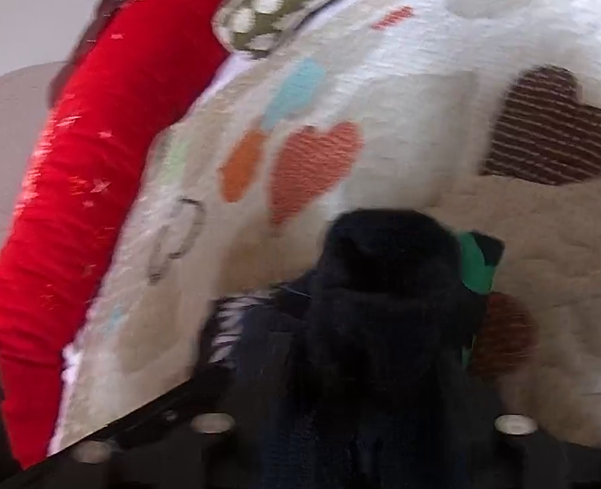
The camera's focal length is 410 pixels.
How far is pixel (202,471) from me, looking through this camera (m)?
Roughly 0.067m from the viewpoint.
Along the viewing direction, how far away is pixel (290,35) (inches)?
20.4in or so.
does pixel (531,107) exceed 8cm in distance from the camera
Yes
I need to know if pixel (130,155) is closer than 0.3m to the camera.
No
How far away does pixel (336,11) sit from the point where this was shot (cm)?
Approximately 44.7cm.
